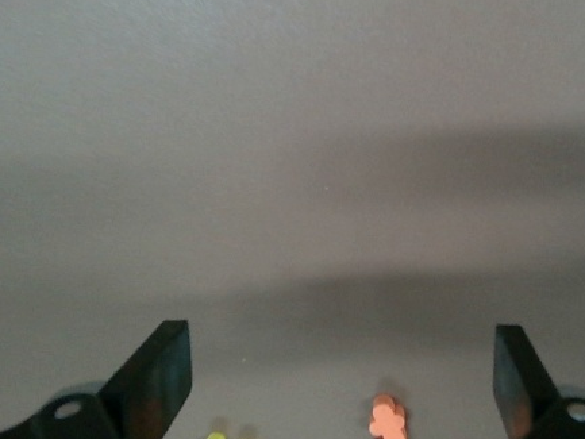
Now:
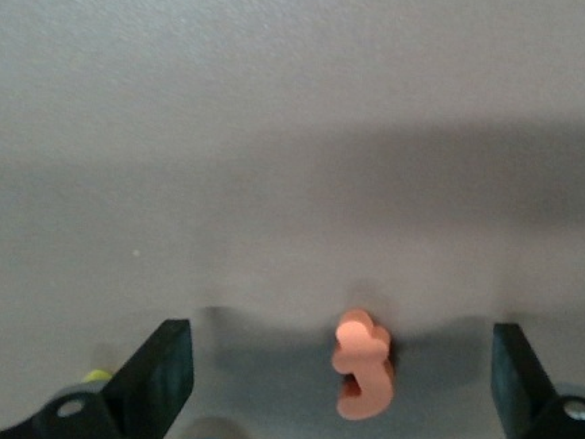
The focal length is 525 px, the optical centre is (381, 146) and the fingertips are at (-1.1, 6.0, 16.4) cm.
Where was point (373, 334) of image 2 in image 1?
[395, 411]
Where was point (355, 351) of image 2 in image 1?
[384, 422]
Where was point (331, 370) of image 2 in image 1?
[366, 431]
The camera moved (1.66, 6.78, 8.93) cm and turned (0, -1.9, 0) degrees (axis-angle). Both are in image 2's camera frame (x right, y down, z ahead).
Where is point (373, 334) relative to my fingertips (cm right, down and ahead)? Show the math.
In image 1: (395, 411)
Lens distortion: small
Corrected for the turn = (395, 411) rotated by (0, 1.9, 0) degrees = (412, 411)
Shift in y = 411 - 334 = 77 px
Pixels from centre = 411 - 146 = 265 px
Depth = (focal length · move down - pixels from centre · move ahead) / shift = (525 · 6.78 - 265 · 8.93) / 77 = (3559.5 - 2366.45) / 77 = 1193.05 / 77 = 15.5 cm
Right of the camera = (x - centre x) · depth / focal length = (373 - 381) · 15.5 / 525 = -0.2 cm
Down from the camera = (y - centre y) · depth / focal length = (334 - 146) · 15.5 / 525 = 5.6 cm
From the fingertips = (right, down, depth) - fingertips = (-0.2, 5.6, 15.5) - (-1.1, 6.0, 16.4) = (0.9, -0.4, -0.9) cm
Would the fingertips close on that exact spot? yes
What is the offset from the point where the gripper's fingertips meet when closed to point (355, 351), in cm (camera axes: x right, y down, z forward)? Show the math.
In image 1: (384, 422)
Lens distortion: small
Corrected for the turn = (384, 422) rotated by (0, 1.9, 0) degrees = (401, 422)
Shift in y = 422 - 351 = 71 px
Pixels from centre = 422 - 146 = 276 px
Depth = (focal length · move down - pixels from centre · move ahead) / shift = (525 · 6.78 - 276 · 8.93) / 71 = (3559.5 - 2464.68) / 71 = 1094.82 / 71 = 15.4 cm
Right of the camera = (x - centre x) · depth / focal length = (355 - 381) · 15.4 / 525 = -0.8 cm
Down from the camera = (y - centre y) · depth / focal length = (351 - 146) · 15.4 / 525 = 6.0 cm
From the fingertips = (right, down, depth) - fingertips = (-0.8, 6.0, 15.4) - (-1.1, 6.0, 16.4) = (0.3, 0.0, -1.0) cm
Would the fingertips close on that exact spot? yes
